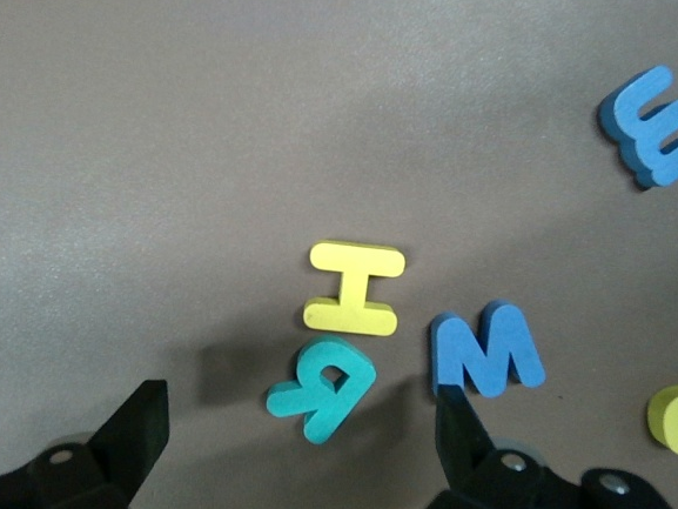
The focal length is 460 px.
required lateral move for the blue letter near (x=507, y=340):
Right.
